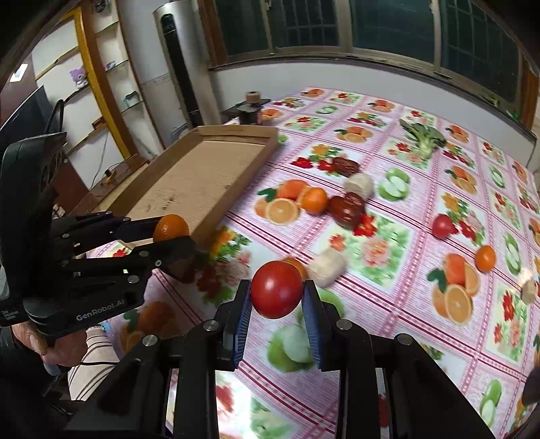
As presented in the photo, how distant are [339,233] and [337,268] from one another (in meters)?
0.061

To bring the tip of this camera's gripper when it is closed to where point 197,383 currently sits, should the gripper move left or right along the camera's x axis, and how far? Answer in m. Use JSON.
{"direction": "left", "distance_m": 0.025}

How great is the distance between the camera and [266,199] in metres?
0.286

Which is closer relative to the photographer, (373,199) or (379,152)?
(373,199)

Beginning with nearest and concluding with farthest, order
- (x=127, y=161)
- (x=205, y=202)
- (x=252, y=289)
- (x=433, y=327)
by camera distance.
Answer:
(x=252, y=289) → (x=433, y=327) → (x=205, y=202) → (x=127, y=161)

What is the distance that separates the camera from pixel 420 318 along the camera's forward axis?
0.155 m

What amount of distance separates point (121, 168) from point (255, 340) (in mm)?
2126

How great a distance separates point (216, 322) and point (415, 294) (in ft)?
0.636

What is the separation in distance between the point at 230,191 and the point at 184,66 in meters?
1.873

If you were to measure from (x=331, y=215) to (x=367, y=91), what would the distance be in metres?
1.318

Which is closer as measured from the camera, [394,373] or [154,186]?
[394,373]

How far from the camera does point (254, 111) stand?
40.5cm

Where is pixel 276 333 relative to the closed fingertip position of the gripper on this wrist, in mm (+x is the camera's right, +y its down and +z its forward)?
(0, 55, 44)

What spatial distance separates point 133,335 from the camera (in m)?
0.169

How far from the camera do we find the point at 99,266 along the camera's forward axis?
0.091 m

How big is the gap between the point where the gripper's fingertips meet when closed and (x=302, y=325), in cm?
7.1

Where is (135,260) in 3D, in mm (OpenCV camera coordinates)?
(-90, 18, 111)

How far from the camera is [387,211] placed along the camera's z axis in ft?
0.801

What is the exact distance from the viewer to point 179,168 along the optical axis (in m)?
0.368

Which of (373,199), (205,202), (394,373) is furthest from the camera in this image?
(205,202)

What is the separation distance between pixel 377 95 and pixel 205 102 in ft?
5.045

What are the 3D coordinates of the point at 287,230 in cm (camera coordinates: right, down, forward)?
(1.4, -0.3, 24.6)

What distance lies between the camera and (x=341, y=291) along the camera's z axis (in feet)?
0.623

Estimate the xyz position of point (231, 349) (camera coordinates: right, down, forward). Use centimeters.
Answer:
(-1.7, 4.5, 7.0)

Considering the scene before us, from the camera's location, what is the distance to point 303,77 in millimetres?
1237

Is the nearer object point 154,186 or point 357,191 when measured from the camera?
point 357,191

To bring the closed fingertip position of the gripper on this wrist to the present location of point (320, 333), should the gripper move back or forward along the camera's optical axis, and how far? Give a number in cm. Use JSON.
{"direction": "back", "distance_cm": 5.4}
